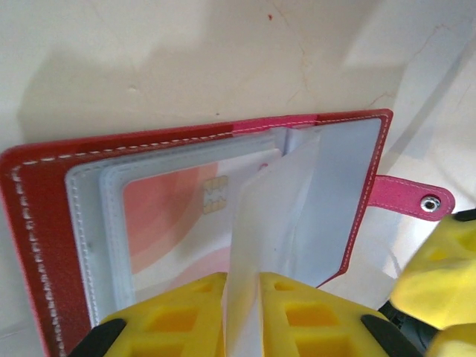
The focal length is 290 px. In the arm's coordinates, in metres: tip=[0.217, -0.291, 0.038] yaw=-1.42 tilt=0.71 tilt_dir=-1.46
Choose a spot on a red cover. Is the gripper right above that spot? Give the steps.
Red cover: at (33, 169)
Going straight down, the gripper lands at: (218, 264)
Offset right in the picture ~ -0.041 m
Offset up in the picture ~ 0.049 m
Picture right, in the arm's axes = (cos(yaw), sin(yaw)) = (cos(-1.42), sin(-1.42)) = (0.150, -0.989)
Picture up, in the arm's axes = (-sin(yaw), cos(yaw)) = (0.989, 0.150)
Move = offset right * picture right + offset up * picture up = -0.041 * (0.150, -0.989) + 0.049 * (0.989, 0.150) = (0.042, 0.048) m
Goal = tip + move = (0.217, -0.291) + (0.042, 0.048) = (0.259, -0.243) m
Distance to move = sqrt(0.042**2 + 0.048**2) = 0.064 m
Lined up (within 0.02 m)? 0.064 >= 0.02, so no
